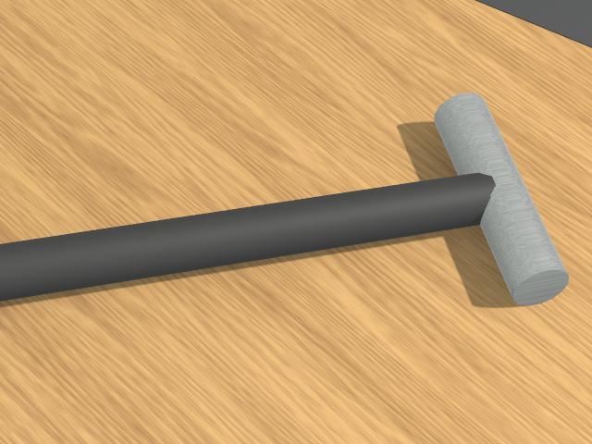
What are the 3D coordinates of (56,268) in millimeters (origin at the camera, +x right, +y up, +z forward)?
(-103, -20, 606)

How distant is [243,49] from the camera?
0.73 meters

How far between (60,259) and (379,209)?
14.5cm

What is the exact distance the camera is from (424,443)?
1.952ft

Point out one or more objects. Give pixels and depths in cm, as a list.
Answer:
- hammer (319, 225): 63.4 cm

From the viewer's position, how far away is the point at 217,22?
0.74m

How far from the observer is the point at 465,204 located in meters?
0.65

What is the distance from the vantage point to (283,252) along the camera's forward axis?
63.6 cm

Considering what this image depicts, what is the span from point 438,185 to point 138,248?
0.468 ft

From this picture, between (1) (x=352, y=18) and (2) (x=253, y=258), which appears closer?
(2) (x=253, y=258)

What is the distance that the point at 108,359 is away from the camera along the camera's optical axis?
1.986 feet

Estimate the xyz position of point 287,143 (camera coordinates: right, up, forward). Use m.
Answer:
(-0.004, 0.038, 0.693)

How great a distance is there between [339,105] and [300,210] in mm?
97

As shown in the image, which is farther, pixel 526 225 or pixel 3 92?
pixel 3 92

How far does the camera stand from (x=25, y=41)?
71.9cm

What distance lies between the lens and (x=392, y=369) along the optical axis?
24.28 inches

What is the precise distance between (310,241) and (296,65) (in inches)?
5.08

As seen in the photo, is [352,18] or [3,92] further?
[352,18]
